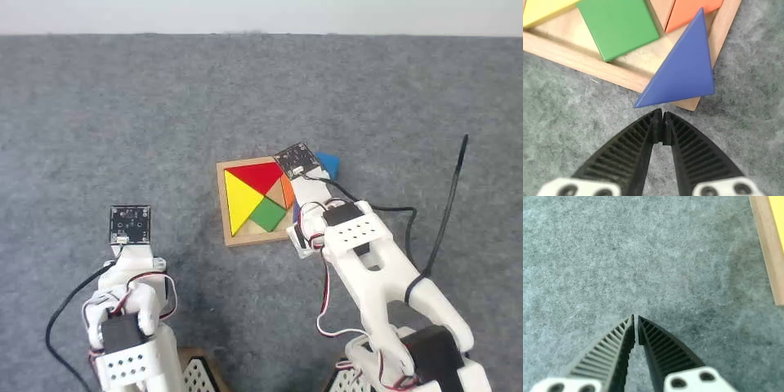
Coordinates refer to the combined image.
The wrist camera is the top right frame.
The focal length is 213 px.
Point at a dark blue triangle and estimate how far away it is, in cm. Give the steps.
Location: (684, 66)
Edges: (667, 56), (714, 88)
Apparent size = sqrt((714 - 667)**2 + (88 - 56)**2) = 57 px
Actual size ~ 3.2 cm
Distance from the camera = focal length * actual size / apparent size = 213 * 3.2 / 57 = 12.0 cm
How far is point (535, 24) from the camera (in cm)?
12.6
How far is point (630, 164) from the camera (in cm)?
8.5
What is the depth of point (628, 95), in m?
0.14
